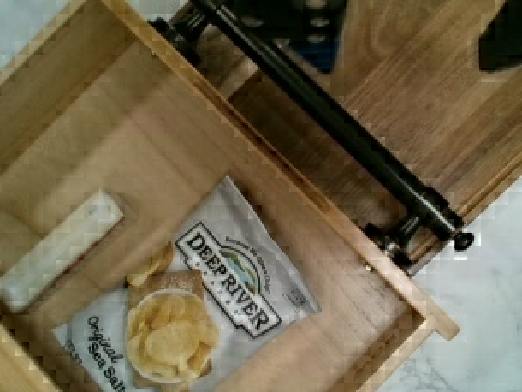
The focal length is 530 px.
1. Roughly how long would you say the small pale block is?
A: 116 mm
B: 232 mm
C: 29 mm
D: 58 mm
A: 116 mm
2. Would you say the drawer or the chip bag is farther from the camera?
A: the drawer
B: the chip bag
A: the drawer
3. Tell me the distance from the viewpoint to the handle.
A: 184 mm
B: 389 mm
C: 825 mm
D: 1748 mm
B: 389 mm
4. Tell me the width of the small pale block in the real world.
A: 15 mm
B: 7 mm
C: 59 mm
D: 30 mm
D: 30 mm
